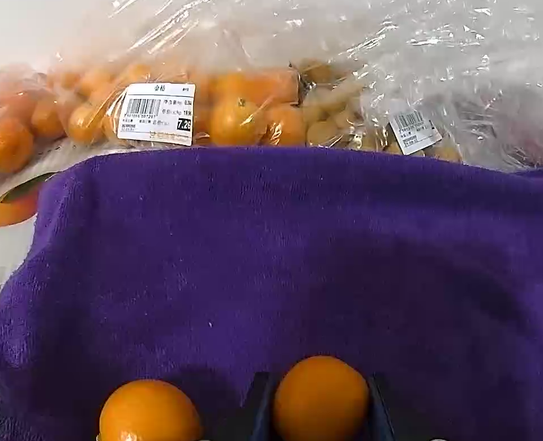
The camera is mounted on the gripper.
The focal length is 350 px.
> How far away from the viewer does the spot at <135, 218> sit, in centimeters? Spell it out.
Fifteen centimetres
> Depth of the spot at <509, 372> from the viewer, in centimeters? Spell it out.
Twelve centimetres
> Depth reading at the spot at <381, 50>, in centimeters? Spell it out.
Twenty centimetres
